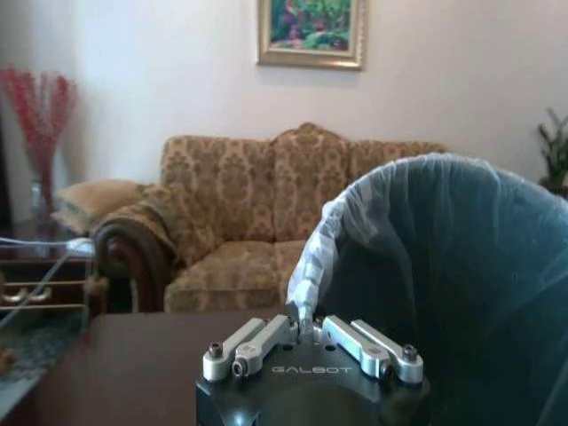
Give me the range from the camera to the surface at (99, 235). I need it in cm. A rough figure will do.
132 centimeters
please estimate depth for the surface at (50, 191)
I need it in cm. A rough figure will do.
196 centimeters
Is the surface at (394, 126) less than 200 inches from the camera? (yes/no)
yes
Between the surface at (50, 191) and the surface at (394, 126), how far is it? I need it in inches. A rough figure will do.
101 inches
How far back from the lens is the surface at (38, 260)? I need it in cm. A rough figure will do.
139 centimeters
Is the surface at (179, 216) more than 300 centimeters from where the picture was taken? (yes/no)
no
